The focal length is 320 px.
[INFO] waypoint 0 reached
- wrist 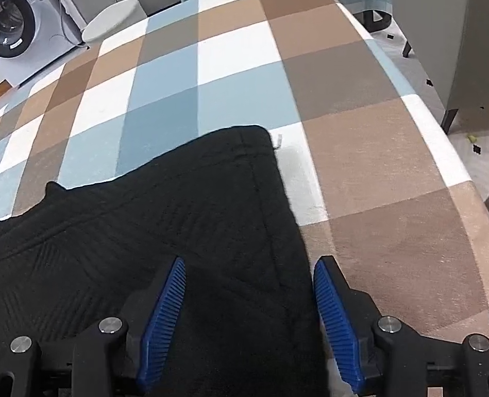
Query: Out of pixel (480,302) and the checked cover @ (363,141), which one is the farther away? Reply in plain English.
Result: As for pixel (480,302) and the checked cover @ (363,141), the farther away is the checked cover @ (363,141).
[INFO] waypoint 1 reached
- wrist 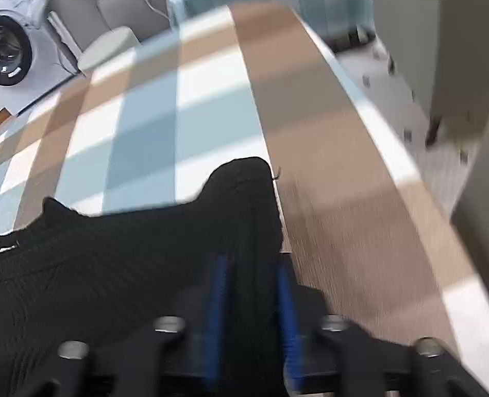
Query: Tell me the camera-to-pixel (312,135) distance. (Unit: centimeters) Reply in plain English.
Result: In this image, the depth of pixel (312,135) is roughly 20.1 centimeters.
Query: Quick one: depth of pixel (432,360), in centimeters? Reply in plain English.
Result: The distance from the camera to pixel (432,360) is 6.2 centimeters.
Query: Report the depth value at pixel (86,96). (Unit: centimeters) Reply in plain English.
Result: Relative to the camera, pixel (86,96) sits at a depth of 34.8 centimeters.
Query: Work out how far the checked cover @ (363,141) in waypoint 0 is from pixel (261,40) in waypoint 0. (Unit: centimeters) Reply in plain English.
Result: The distance separating the checked cover @ (363,141) in waypoint 0 and pixel (261,40) in waypoint 0 is roughly 13.5 centimeters.
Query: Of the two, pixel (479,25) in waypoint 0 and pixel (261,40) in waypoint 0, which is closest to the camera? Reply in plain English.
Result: Between pixel (261,40) in waypoint 0 and pixel (479,25) in waypoint 0, the nearer to the camera turns out to be pixel (261,40) in waypoint 0.
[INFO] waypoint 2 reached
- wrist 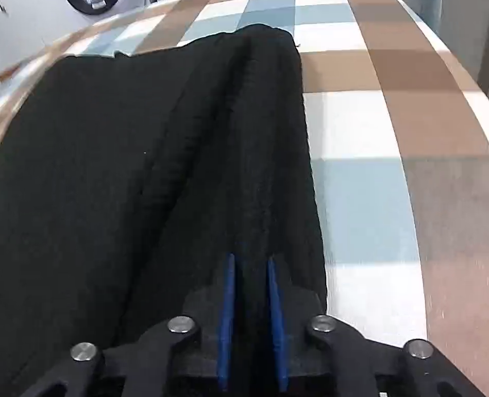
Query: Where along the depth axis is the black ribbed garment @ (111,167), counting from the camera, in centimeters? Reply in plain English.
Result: The black ribbed garment @ (111,167) appears at a camera distance of 19.2 centimeters.
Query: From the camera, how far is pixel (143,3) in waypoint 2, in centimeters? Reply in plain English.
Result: From where the picture was taken, pixel (143,3) in waypoint 2 is about 160.8 centimeters away.
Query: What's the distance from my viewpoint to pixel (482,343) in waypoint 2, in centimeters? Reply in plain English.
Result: Pixel (482,343) in waypoint 2 is at a depth of 10.6 centimeters.
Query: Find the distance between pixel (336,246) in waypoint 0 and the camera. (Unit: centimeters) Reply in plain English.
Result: Relative to the camera, pixel (336,246) in waypoint 0 sits at a depth of 14.5 centimeters.
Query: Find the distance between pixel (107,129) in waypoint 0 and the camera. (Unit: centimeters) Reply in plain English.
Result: The camera sees pixel (107,129) in waypoint 0 at a depth of 24.5 centimeters.
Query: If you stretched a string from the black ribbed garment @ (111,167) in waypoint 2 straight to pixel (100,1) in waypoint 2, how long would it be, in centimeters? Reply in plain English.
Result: The segment joining the black ribbed garment @ (111,167) in waypoint 2 and pixel (100,1) in waypoint 2 has a length of 203.9 centimeters.
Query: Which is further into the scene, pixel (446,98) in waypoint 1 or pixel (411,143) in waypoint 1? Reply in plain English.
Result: As for pixel (446,98) in waypoint 1 and pixel (411,143) in waypoint 1, the farther away is pixel (411,143) in waypoint 1.
